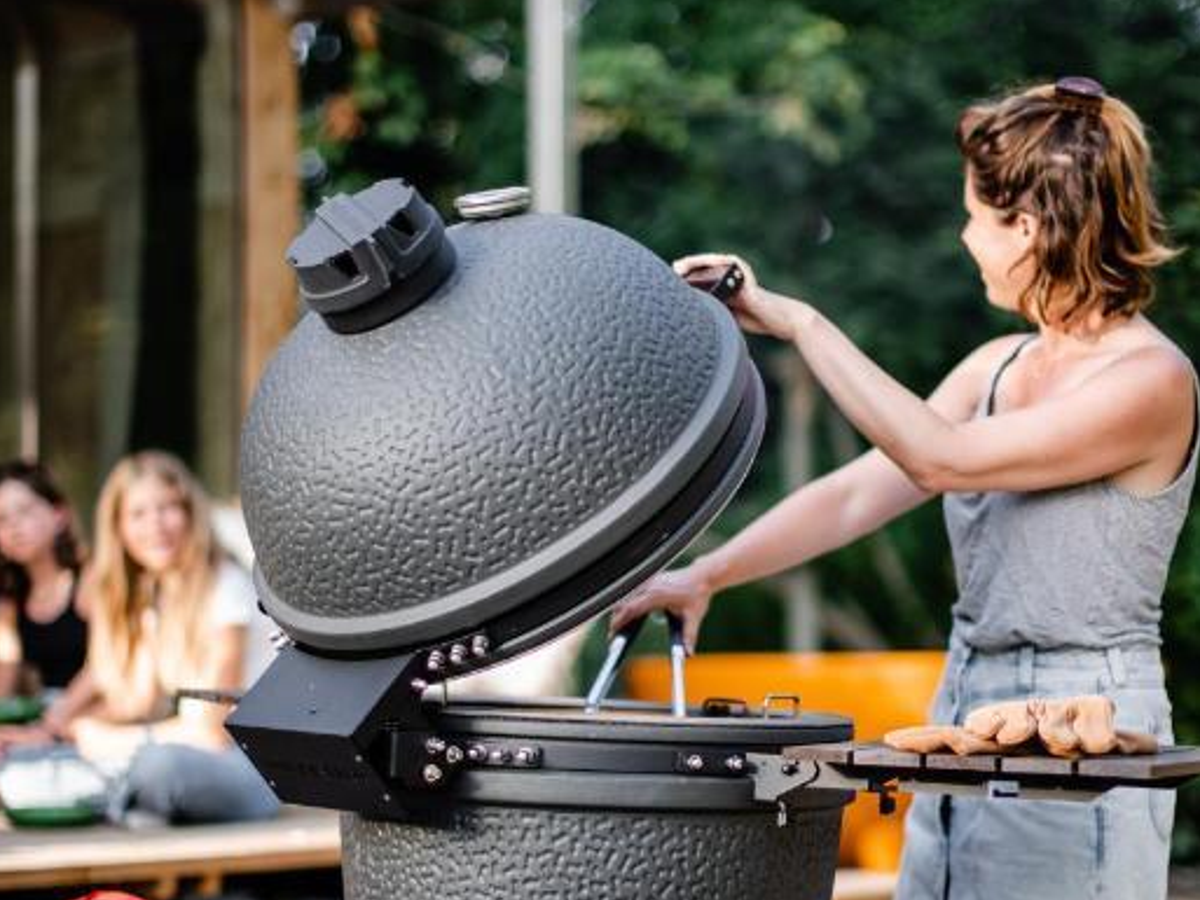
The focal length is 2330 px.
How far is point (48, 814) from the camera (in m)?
4.79
